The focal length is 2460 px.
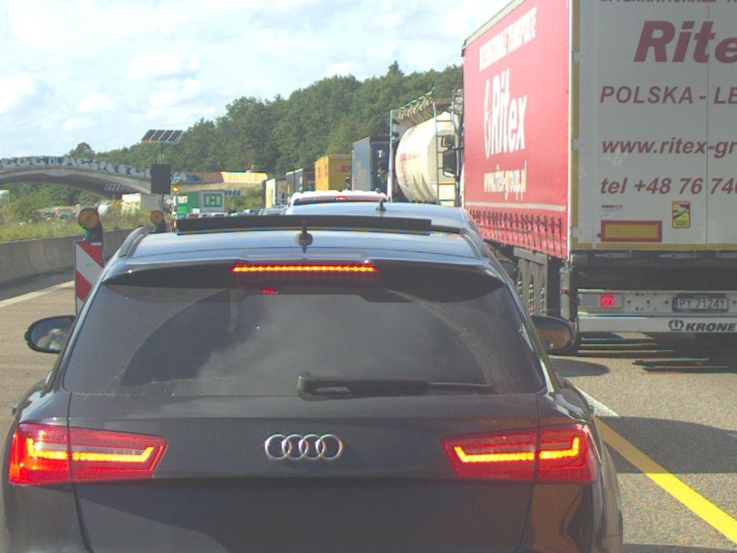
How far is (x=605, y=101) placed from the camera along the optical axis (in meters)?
22.3

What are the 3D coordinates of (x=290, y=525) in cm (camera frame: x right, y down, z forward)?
(-20, 64, 642)

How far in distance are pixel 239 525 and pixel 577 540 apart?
88 cm

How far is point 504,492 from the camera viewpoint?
643cm

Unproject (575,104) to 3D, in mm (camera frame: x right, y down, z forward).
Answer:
(2019, -1664, 24002)

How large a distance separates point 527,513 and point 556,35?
19952 mm

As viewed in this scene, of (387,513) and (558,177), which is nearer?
(387,513)

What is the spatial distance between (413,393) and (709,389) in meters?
14.4

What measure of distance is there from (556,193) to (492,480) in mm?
19565

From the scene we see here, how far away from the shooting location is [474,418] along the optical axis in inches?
256

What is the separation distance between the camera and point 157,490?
6404 millimetres

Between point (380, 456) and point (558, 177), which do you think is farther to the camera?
point (558, 177)

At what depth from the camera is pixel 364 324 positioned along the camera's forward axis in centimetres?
648

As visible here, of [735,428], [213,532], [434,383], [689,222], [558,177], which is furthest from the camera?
[558,177]

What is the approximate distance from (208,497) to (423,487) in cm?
56

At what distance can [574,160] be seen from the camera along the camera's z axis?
24.2 m

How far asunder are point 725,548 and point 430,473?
201 inches

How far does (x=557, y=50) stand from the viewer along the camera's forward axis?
1019 inches

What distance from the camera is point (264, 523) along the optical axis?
6467mm

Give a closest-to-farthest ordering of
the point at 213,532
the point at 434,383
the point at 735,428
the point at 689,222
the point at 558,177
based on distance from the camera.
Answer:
the point at 213,532
the point at 434,383
the point at 735,428
the point at 689,222
the point at 558,177

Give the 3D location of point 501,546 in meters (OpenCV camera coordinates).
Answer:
(0.35, 0.70, 6.43)

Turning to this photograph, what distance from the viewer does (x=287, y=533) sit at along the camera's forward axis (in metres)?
6.29
